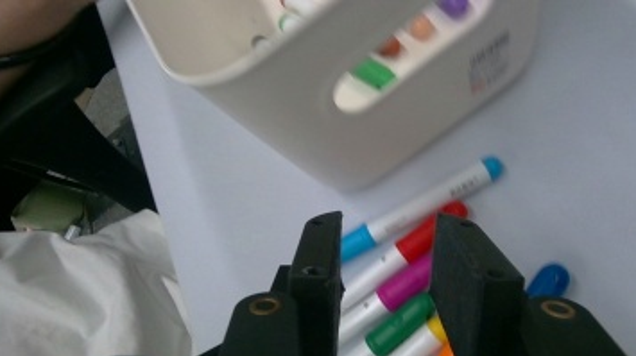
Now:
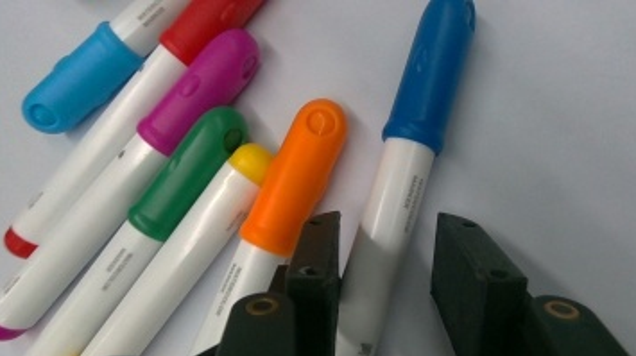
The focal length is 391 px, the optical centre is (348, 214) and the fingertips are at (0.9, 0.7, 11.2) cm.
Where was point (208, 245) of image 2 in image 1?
out of view
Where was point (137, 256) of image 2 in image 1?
out of view
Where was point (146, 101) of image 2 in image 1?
[382, 277]
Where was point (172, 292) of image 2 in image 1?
out of view
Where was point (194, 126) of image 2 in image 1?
[410, 300]
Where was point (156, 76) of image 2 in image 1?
[391, 264]
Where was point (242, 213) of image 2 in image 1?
out of view
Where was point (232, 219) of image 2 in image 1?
out of view
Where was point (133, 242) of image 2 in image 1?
[366, 355]
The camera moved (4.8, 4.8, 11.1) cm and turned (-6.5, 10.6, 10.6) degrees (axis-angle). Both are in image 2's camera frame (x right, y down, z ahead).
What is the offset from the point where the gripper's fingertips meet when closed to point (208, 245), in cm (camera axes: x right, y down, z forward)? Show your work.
Same point in image 1: out of view, so can't triangulate
Depth ≈ 12.0 cm
Right of the camera = (x - centre x) * depth / focal length = (208 - 348) * 12.0 / 391 = -4.3 cm
Down from the camera = (y - centre y) * depth / focal length = (245 - 214) * 12.0 / 391 = 1.0 cm
Offset = (right, down, depth) - fingertips = (-4.3, 1.0, 12.0) - (0.9, 0.7, 11.2) = (-5.2, 0.3, 0.8) cm
Between the fingers? no
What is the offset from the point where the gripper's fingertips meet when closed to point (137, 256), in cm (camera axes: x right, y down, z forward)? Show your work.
Same point in image 1: out of view, so can't triangulate
Depth ≈ 12.4 cm
Right of the camera = (x - centre x) * depth / focal length = (137 - 348) * 12.4 / 391 = -6.7 cm
Down from the camera = (y - centre y) * depth / focal length = (256 - 214) * 12.4 / 391 = 1.3 cm
Offset = (right, down, depth) - fingertips = (-6.7, 1.3, 12.4) - (0.9, 0.7, 11.2) = (-7.6, 0.6, 1.2) cm
Between the fingers? no
